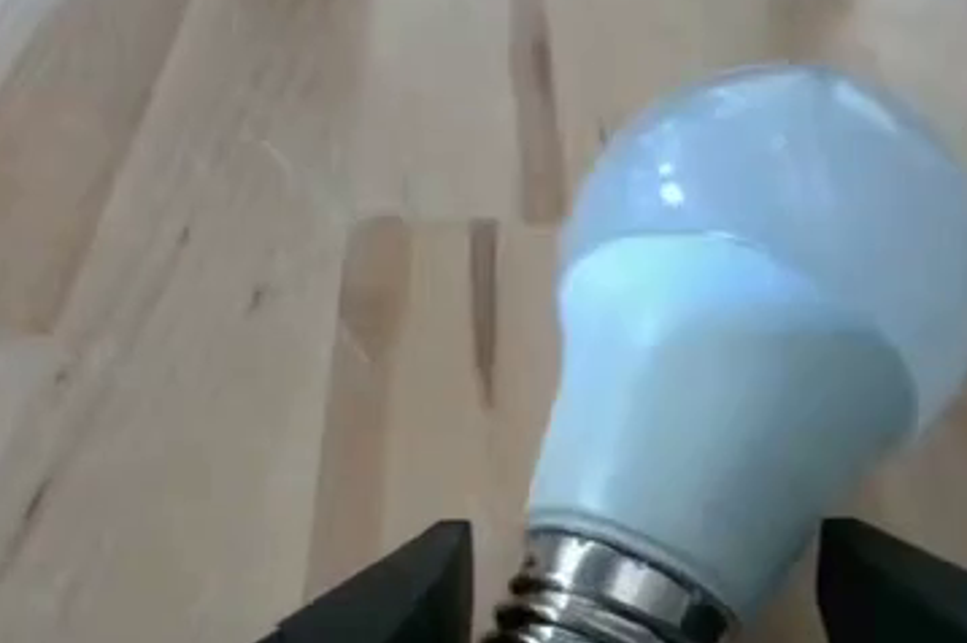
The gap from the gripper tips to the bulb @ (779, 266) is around 4 centimeters.
